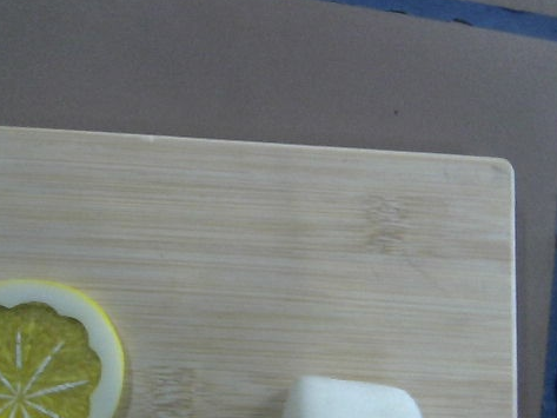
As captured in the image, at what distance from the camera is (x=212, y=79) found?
19.7cm

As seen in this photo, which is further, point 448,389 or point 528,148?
point 528,148

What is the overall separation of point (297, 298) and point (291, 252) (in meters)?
0.01

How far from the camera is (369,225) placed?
18.0 cm

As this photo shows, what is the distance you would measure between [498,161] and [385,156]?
0.125ft

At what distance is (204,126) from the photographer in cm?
19.3

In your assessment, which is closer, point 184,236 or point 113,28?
point 184,236

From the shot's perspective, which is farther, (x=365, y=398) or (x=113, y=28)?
(x=113, y=28)

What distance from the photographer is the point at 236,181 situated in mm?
180

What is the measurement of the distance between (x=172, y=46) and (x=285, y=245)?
0.08 metres

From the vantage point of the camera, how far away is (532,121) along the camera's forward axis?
205 mm

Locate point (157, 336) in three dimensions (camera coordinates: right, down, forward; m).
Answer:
(-0.038, 0.040, 0.168)

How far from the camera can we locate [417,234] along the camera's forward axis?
181 mm

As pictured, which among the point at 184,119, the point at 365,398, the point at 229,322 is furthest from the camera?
the point at 184,119

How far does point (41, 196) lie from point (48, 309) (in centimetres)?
3.6

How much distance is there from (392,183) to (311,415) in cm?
8.0

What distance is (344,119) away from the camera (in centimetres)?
19.9

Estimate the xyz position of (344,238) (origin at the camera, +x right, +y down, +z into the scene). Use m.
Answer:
(0.021, 0.010, 0.179)

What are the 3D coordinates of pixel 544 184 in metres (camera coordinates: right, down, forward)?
(0.095, -0.009, 0.201)

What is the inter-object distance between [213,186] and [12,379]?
0.279ft

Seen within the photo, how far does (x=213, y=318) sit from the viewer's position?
0.559 feet

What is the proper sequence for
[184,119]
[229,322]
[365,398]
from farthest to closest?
[184,119] → [229,322] → [365,398]

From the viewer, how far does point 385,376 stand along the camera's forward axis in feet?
0.56
